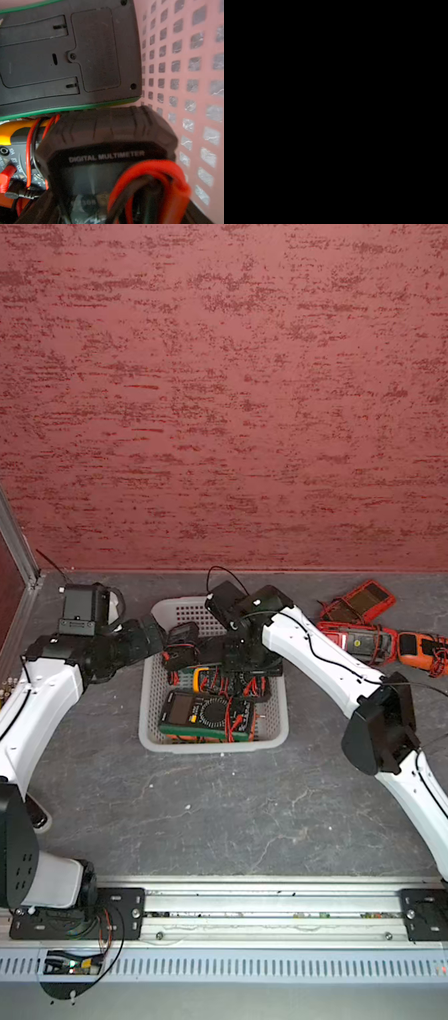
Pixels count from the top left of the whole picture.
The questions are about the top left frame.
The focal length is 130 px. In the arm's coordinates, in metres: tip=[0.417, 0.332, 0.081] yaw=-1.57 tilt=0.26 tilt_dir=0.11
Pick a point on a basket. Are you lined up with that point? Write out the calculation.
Basket: pixel (208, 78)
Spot straight below the gripper: (115, 161)
Gap right in the image: about 0.043 m
Gap up in the image: about 0.071 m
Image right, in the arm's axes = (cos(yaw), sin(yaw)) = (cos(-1.57), sin(-1.57)) = (0.001, -1.000)
Image up, in the arm's axes = (-sin(yaw), cos(yaw)) = (1.000, 0.001)
Move = gap right * image right + gap up * image up = 0.043 * (0.001, -1.000) + 0.071 * (1.000, 0.001) = (0.071, -0.043) m
Goal = tip + move = (0.417, 0.332) + (0.071, -0.043) = (0.488, 0.289) m
Length of the move = sqrt(0.071^2 + (-0.043)^2) = 0.083 m
Lined up (within 0.02 m)? 0.083 >= 0.02, so no
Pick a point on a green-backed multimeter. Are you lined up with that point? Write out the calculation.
Green-backed multimeter: pixel (52, 58)
Spot straight below the gripper: (115, 161)
Gap right in the image: about -0.050 m
Gap up in the image: about 0.085 m
Image right, in the arm's axes = (cos(yaw), sin(yaw)) = (cos(-1.57), sin(-1.57)) = (0.001, -1.000)
Image up, in the arm's axes = (-sin(yaw), cos(yaw)) = (1.000, 0.001)
Move = gap right * image right + gap up * image up = -0.050 * (0.001, -1.000) + 0.085 * (1.000, 0.001) = (0.085, 0.050) m
Goal = tip + move = (0.417, 0.332) + (0.085, 0.050) = (0.502, 0.382) m
Length of the move = sqrt(0.085^2 + 0.050^2) = 0.099 m
Lined up (within 0.02 m)? 0.099 >= 0.02, so no
